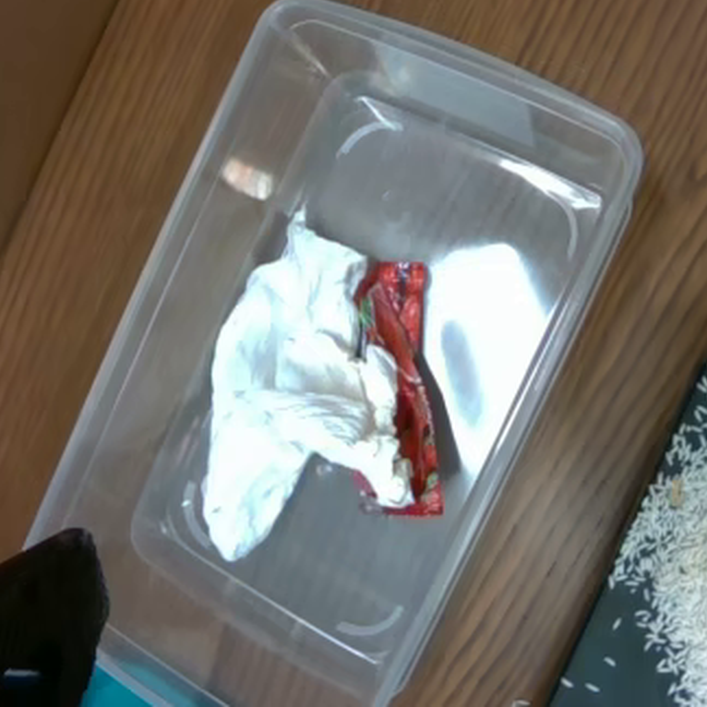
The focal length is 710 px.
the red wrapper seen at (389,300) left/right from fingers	1.1 inches to the left.
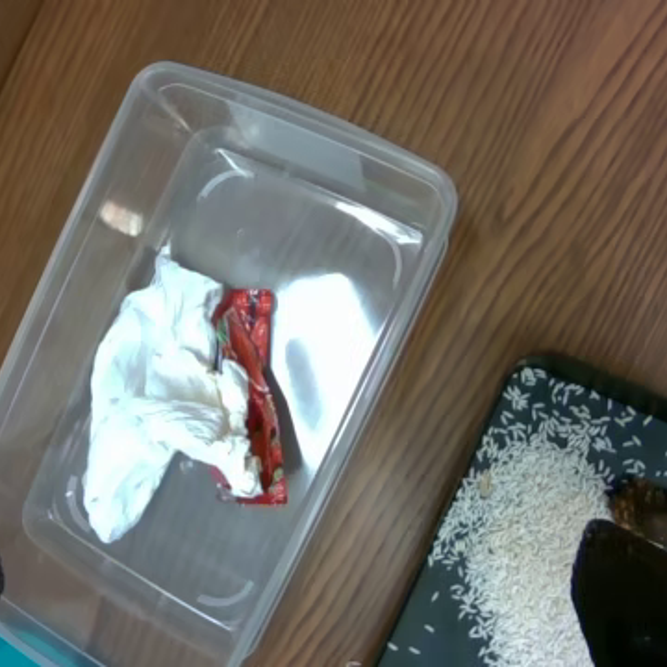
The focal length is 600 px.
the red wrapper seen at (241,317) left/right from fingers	1.1 inches to the left.
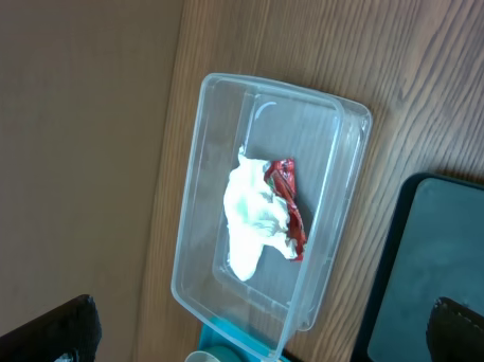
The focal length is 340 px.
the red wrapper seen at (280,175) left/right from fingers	0.9 inches to the right.
